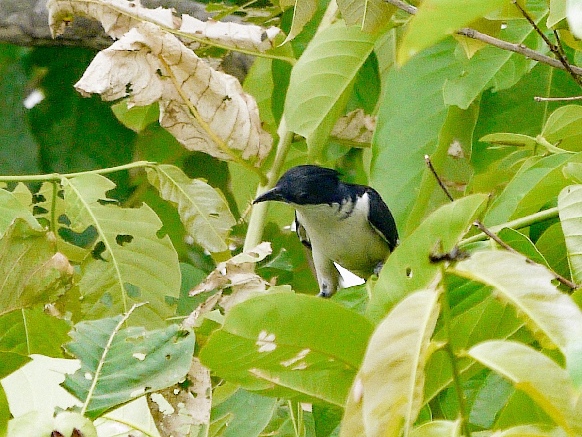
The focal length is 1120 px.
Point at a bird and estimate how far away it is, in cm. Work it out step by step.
Pixel: (336, 222)
Endpoints: (286, 171), (380, 268)
Size in the image = √((380 - 286)² + (268 - 171)²) = 135 px
Physical size ≈ 7.8 cm
Depth = focal length × physical size / size in the image = 1120 × 7.8 / 135 = 64.7 cm
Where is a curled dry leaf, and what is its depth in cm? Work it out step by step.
Pixel: (176, 82)
Endpoints: (103, 50), (270, 145)
Size in the image = √((270 - 103)² + (145 - 50)²) = 192 px
Physical size ≈ 8.8 cm
Depth = focal length × physical size / size in the image = 1120 × 8.8 / 192 = 51.3 cm
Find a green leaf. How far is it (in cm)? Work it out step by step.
Pixel: (404, 127)
Endpoints: (401, 238), (432, 47)
Size in the image = √((432 - 401)² + (238 - 47)²) = 193 px
Physical size ≈ 8.9 cm
Depth = focal length × physical size / size in the image = 1120 × 8.9 / 193 = 51.6 cm
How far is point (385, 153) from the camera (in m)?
0.51
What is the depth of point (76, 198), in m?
0.50
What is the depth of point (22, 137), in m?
0.71
